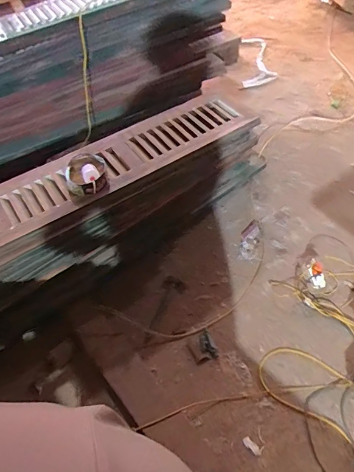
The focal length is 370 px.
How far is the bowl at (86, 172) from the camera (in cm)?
128.9
